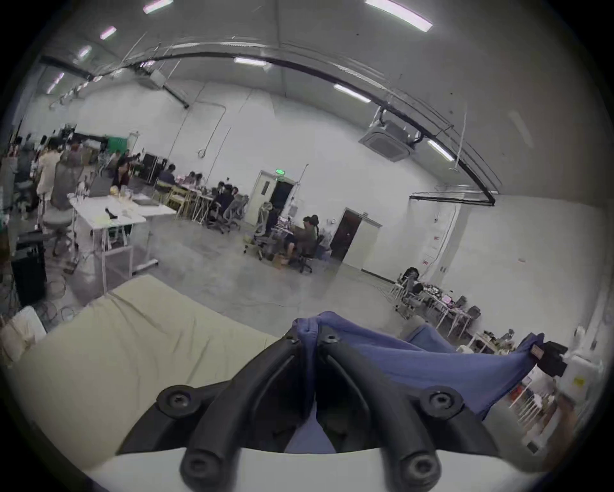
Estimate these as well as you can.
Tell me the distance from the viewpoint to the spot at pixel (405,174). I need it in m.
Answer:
about 6.58m
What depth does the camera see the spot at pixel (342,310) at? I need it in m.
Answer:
about 3.25m
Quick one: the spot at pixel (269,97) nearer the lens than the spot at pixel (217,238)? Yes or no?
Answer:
no
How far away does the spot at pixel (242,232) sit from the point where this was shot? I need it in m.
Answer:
about 5.22m
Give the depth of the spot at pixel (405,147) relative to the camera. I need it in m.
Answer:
about 2.91m
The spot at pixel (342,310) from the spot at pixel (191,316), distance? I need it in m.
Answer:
about 2.80m
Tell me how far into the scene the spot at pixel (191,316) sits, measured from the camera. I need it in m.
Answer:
about 0.93m
